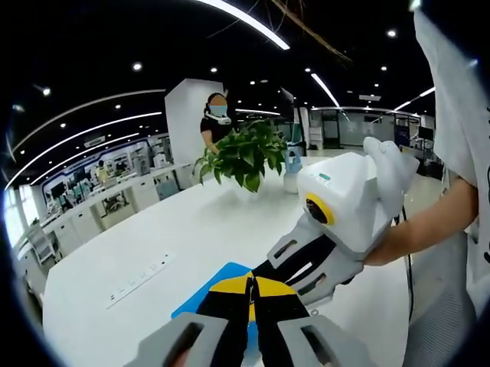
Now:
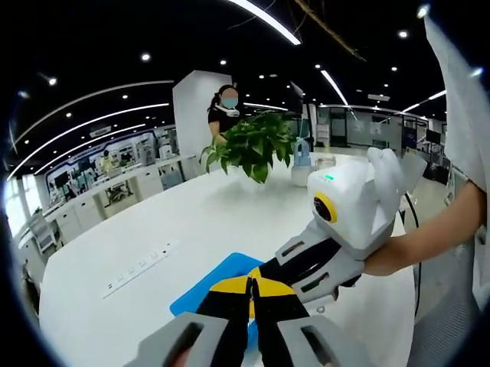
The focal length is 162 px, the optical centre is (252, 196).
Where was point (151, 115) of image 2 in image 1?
[145, 124]
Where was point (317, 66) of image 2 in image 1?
[307, 69]
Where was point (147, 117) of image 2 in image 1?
[140, 126]
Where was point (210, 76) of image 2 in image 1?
[201, 83]
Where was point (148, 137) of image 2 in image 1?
[142, 146]
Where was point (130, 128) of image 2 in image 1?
[124, 137]
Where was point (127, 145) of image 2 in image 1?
[122, 155]
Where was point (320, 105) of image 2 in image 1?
[312, 108]
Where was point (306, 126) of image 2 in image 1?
[298, 131]
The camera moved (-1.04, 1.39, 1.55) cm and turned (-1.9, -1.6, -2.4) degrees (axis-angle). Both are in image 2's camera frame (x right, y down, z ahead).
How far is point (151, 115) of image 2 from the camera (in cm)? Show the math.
In image 1: (145, 124)
Lens distortion: too large to triangulate
Estimated depth ~ 401.4 cm
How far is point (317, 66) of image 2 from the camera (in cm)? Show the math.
In image 1: (307, 69)
Lens distortion: too large to triangulate
Estimated depth ~ 279.8 cm
